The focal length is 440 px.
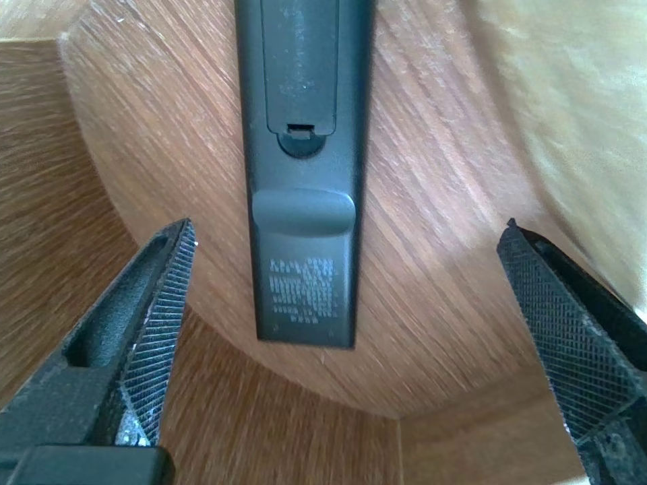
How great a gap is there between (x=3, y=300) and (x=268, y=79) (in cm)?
12.1

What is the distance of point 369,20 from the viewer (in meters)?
0.15

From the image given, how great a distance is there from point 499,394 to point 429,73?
0.515 feet

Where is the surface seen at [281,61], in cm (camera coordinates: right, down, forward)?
(-1.5, -6.5, 15.5)

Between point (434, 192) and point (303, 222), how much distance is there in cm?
5.9

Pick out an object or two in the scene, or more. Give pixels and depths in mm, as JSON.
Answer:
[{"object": "remote", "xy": [304, 134], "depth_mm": 165}]

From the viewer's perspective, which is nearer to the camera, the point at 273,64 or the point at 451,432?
the point at 273,64

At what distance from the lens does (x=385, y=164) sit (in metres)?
0.19

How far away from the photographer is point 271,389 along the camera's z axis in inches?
9.20

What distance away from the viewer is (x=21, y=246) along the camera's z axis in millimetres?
155

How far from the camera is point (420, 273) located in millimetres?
210

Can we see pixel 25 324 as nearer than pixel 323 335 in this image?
Yes

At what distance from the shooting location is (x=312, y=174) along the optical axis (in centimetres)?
17.2

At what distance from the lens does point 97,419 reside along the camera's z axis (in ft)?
0.21

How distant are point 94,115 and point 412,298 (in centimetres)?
17.3

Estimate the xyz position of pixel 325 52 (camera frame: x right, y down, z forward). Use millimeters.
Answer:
(0, -67, 153)

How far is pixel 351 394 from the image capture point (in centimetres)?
24.5
